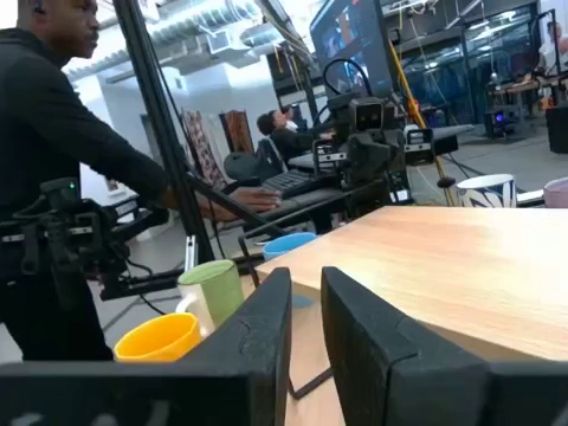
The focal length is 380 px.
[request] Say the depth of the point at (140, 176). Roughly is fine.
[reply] 78 centimeters.
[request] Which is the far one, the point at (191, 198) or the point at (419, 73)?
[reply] The point at (419, 73).
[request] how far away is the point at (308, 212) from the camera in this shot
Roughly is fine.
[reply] 111 centimeters.
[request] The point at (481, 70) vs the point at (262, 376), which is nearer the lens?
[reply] The point at (262, 376).
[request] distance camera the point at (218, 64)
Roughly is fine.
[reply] 491 centimeters.
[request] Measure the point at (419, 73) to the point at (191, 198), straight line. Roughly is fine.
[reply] 470 centimeters.
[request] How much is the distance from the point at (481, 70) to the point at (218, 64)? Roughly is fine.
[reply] 324 centimeters.
